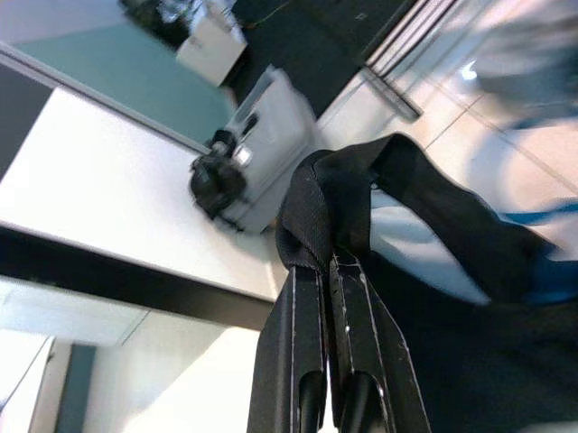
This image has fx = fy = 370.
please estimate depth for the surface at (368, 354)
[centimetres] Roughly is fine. About 7 cm from the camera.
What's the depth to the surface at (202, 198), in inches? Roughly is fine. About 46 in.
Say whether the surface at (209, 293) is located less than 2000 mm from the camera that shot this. Yes
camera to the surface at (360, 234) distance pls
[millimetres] Roughly 110 mm.
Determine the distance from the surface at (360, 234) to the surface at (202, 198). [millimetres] Close to 1101 mm.
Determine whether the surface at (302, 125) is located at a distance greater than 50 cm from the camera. Yes
